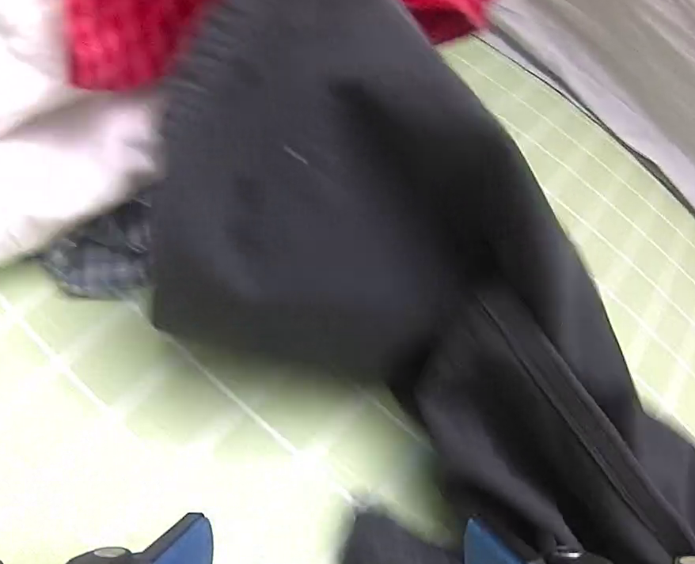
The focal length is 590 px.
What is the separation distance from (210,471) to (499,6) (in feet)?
1.669

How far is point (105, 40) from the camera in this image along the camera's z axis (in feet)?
0.839

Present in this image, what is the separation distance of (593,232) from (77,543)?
1.316 feet

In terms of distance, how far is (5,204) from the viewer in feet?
0.828

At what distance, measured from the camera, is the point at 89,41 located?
0.822ft

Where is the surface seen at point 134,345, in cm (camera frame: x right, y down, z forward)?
(-10.4, 2.9, 27.3)

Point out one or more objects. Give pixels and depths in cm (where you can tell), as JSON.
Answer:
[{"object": "white garment", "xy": [0, 87], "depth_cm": 25.3}, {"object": "dark grey zip jacket", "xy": [341, 205]}]

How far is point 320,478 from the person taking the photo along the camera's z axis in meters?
0.263

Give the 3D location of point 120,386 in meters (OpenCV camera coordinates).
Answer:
(-0.107, 0.047, 0.259)

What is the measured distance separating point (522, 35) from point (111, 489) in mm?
531

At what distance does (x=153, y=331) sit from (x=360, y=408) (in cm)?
11.1

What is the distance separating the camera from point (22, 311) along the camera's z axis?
0.266 metres

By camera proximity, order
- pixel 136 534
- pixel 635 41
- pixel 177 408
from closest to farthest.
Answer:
pixel 136 534
pixel 177 408
pixel 635 41

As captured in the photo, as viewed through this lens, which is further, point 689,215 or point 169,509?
point 689,215

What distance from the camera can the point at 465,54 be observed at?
0.517 meters

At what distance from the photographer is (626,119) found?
512 millimetres

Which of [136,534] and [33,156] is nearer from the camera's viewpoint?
[136,534]

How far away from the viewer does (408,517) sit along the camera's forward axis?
26.3 cm
